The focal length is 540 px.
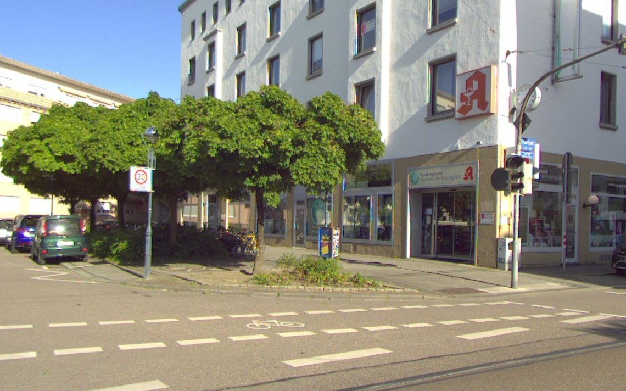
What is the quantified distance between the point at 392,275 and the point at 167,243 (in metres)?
9.84

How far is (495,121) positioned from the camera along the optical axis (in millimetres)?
18310

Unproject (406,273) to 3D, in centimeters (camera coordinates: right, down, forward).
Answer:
(259, 210, 1513)

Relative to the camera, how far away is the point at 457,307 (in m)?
9.82

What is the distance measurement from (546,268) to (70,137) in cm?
1608

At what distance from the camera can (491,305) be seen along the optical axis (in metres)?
10.4

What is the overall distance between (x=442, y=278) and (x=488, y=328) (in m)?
6.55

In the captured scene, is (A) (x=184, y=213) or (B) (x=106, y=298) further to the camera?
(A) (x=184, y=213)

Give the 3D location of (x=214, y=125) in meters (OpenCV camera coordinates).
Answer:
(-2.27, -1.54, 12.39)

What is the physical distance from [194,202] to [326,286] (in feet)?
99.9

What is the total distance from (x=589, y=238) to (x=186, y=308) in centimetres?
1844

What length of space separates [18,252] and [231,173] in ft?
42.5

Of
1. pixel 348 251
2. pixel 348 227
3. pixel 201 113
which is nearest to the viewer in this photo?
pixel 201 113

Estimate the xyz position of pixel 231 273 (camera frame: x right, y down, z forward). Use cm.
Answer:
(-216, 197, 1409)

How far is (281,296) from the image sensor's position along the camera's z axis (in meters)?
10.8

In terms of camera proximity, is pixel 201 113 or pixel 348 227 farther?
pixel 348 227

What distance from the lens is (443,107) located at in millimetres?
20540

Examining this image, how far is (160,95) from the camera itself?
722 inches

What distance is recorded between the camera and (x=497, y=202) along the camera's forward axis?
18179 millimetres

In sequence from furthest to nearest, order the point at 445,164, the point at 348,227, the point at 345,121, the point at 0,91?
the point at 0,91, the point at 348,227, the point at 445,164, the point at 345,121

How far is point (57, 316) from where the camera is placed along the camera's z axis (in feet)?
25.6

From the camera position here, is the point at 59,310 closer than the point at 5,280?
Yes

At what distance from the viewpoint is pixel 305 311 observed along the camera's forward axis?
9137 millimetres
